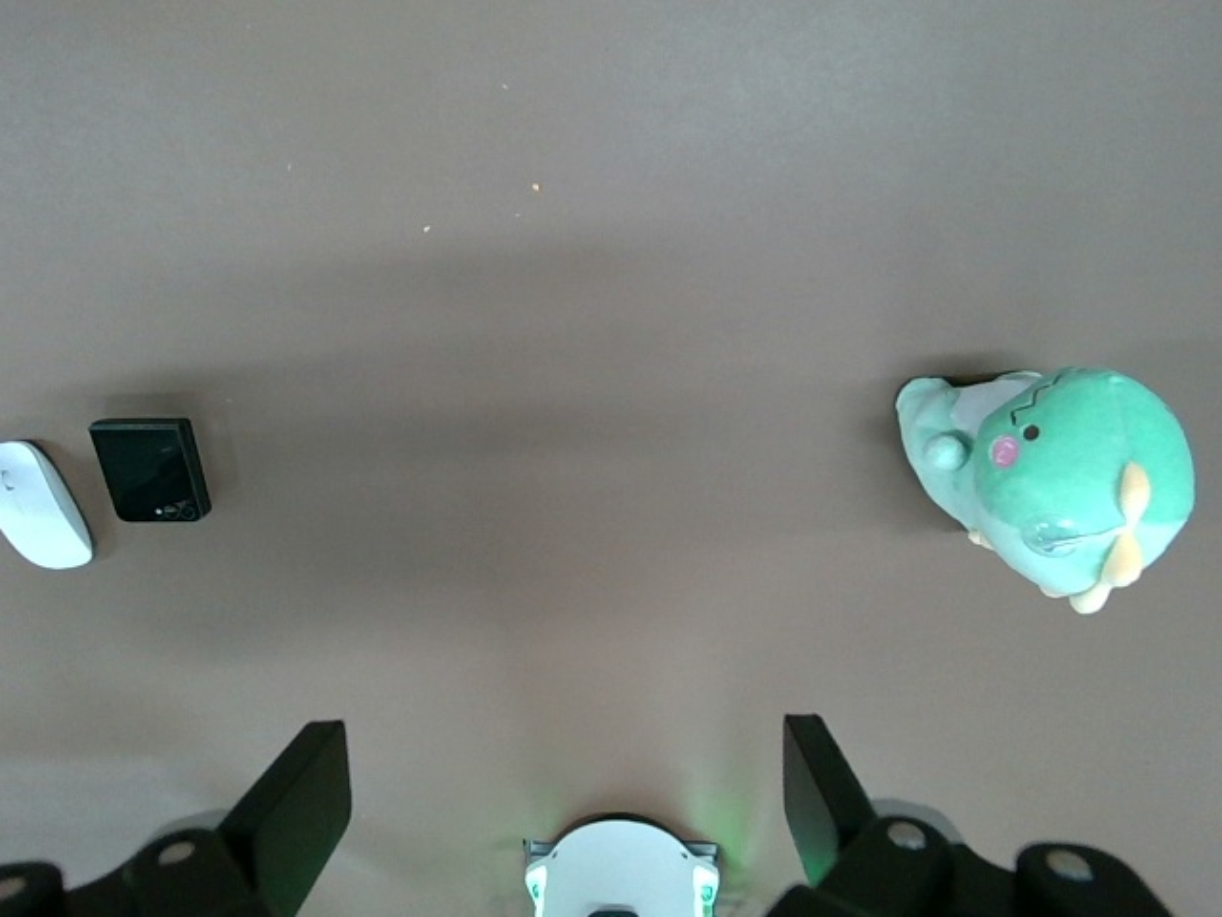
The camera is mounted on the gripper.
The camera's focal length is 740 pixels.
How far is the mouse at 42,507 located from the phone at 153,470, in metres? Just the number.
0.102
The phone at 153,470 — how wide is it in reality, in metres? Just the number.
0.077
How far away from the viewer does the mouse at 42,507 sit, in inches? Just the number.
22.8
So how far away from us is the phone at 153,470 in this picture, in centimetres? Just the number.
56.4
